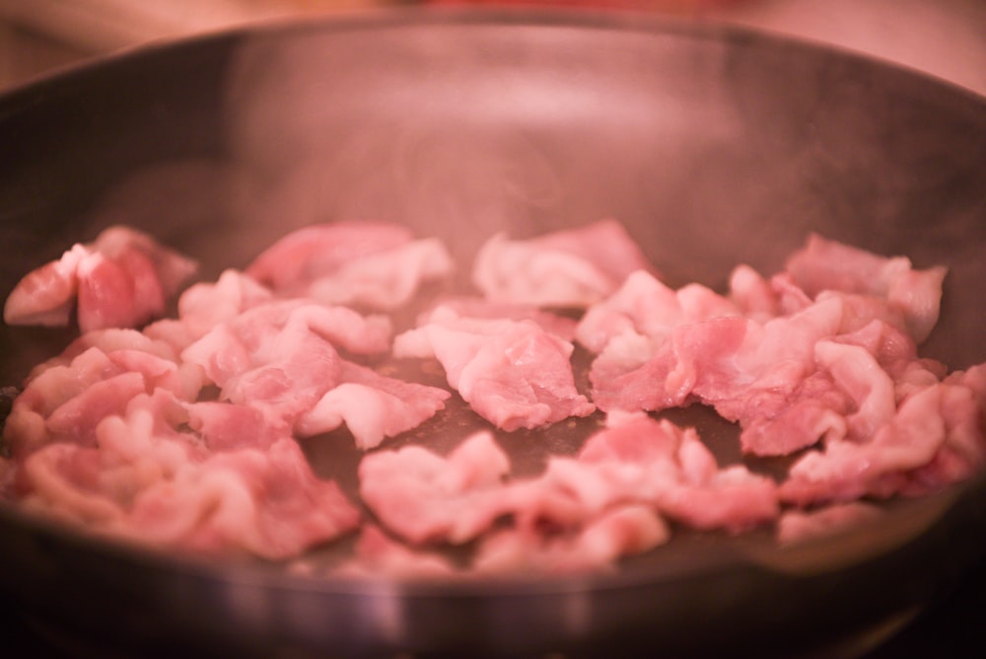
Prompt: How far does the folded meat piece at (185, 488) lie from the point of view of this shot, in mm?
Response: About 321 mm from the camera.

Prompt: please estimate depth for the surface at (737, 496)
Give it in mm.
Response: It's roughly 330 mm from the lens.

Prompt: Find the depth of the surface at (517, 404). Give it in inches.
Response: 14.4 in, roughly.

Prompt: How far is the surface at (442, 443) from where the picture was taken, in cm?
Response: Estimated at 36.4 cm.

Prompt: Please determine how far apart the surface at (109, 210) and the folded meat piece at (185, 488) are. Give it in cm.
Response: I get 14.1 cm.

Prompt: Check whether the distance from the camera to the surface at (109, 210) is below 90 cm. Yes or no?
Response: yes

